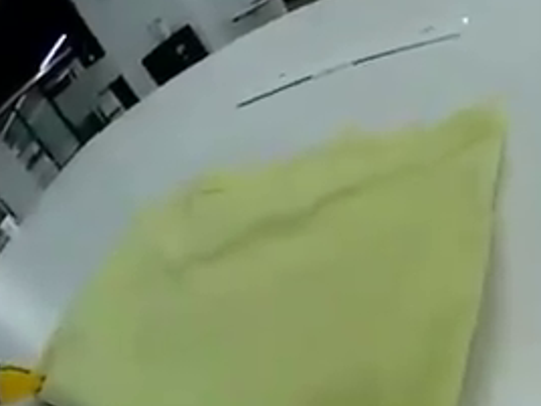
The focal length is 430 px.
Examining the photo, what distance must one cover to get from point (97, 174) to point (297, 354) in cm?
85.7

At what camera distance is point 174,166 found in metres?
0.516

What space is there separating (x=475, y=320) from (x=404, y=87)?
233mm

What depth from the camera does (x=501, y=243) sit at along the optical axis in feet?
0.489

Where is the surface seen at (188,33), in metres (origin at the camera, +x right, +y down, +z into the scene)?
(-0.612, -1.124, 2.686)

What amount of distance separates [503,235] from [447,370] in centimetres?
6.8

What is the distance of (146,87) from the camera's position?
321.8 cm

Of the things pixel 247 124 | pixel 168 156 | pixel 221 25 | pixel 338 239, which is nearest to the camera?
pixel 338 239

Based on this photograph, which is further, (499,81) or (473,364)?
(499,81)

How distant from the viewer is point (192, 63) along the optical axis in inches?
107.53

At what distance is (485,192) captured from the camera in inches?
6.51

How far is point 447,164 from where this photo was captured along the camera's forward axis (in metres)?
0.193

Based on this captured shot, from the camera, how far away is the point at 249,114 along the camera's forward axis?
0.493 m

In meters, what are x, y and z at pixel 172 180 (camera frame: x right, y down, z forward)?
(-0.112, -0.027, 0.475)

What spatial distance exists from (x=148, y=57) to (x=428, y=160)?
2900mm

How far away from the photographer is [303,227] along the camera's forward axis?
21.8 centimetres

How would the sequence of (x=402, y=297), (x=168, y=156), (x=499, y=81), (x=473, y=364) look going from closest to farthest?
(x=473, y=364)
(x=402, y=297)
(x=499, y=81)
(x=168, y=156)

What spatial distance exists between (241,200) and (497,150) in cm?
16.8

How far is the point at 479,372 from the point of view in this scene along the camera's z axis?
116 mm

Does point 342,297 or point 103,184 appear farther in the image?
point 103,184

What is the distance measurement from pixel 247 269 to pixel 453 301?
0.116 metres

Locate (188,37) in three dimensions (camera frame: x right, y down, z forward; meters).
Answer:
(-0.609, -1.097, 2.691)

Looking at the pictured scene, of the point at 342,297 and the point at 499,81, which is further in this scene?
the point at 499,81
